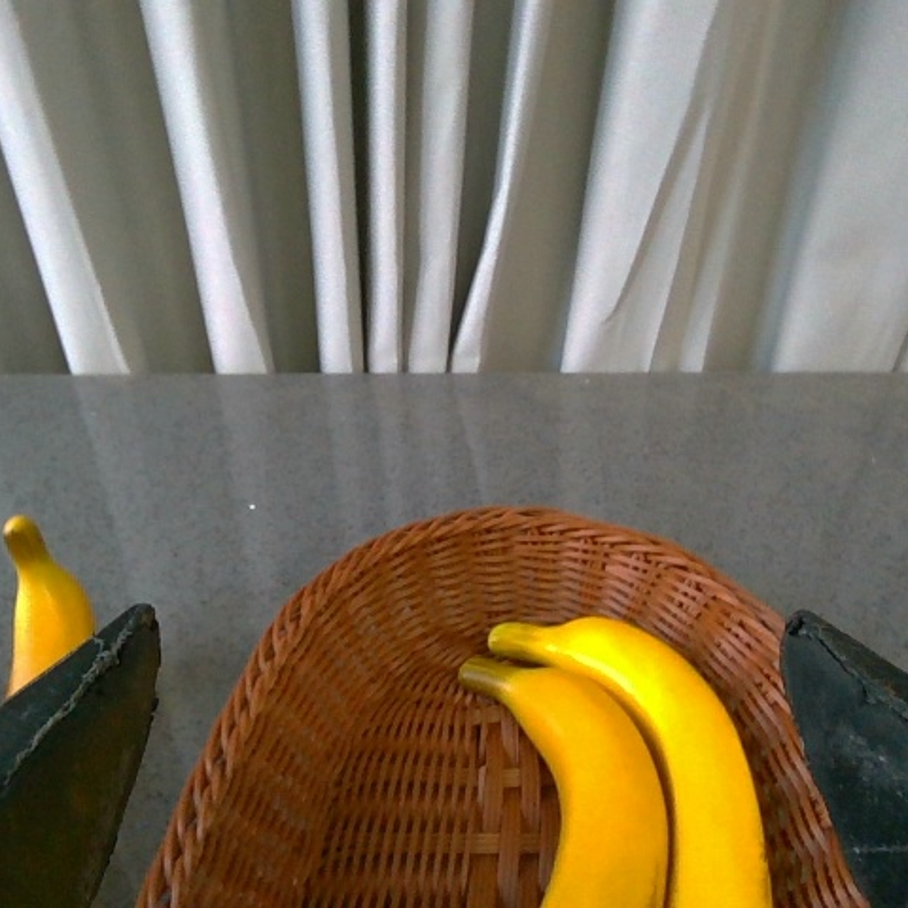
the apple basket at <356, 780> along-axis distance ahead of gripper ... 14.0 centimeters
TCP lateral offset to the banana at <611, 852> ... 6.2 centimeters right
lateral gap from the jaws to the apple basket at <356, 780> ... 3.1 centimeters left
the banana at <611, 852> up/down from approach axis (gripper frame) ... 17.4 centimeters down
jaw tips to the banana at <611, 852> forward along the tool axis ... 8.0 centimeters
